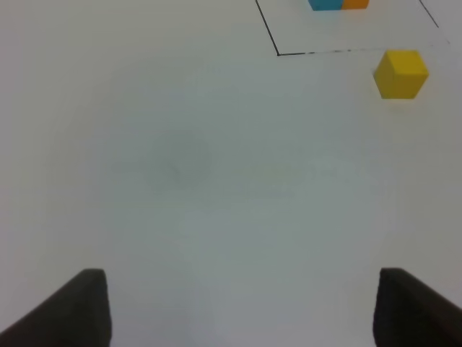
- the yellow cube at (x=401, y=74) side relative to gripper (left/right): right
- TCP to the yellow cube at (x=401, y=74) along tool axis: 382 millimeters
